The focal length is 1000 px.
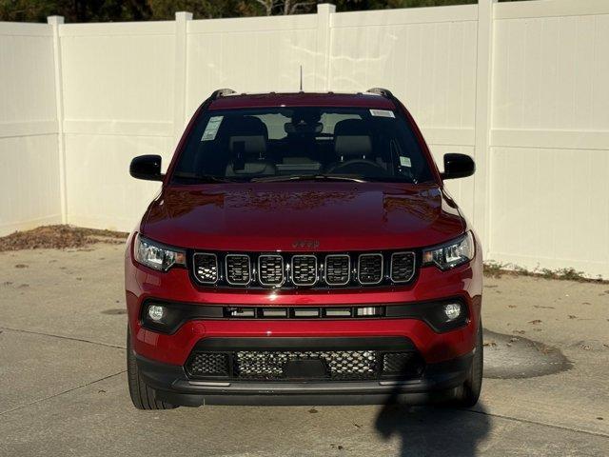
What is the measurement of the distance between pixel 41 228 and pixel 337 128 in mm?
7108

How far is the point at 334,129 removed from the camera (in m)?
6.45

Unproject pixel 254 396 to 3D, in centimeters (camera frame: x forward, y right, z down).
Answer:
(474, -24, 79)

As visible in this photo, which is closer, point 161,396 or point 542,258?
point 161,396

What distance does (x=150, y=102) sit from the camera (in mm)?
12094

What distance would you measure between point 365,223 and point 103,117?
26.8 ft

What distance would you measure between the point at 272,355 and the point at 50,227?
337 inches

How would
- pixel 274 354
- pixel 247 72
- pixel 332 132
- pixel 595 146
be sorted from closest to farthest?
pixel 274 354
pixel 332 132
pixel 595 146
pixel 247 72

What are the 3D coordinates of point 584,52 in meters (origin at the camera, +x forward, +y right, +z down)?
(9.31, 2.60, -1.63)

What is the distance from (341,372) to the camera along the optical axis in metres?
4.77

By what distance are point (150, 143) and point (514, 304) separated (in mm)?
5340

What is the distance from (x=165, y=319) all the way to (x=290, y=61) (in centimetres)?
662

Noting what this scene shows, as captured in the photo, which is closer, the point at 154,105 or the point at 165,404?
the point at 165,404

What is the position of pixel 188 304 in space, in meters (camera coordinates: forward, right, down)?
(4.77, -0.55, 0.36)

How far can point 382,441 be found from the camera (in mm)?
5199

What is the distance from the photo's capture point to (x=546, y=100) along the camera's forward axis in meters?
9.54

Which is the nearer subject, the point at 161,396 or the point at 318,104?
the point at 161,396

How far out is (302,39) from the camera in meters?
10.9

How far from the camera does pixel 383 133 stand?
646 cm

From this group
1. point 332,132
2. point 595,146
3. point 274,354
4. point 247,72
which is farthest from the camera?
point 247,72

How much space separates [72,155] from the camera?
12852 mm

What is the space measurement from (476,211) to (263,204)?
16.5 ft

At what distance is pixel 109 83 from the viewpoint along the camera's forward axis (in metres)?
12.4
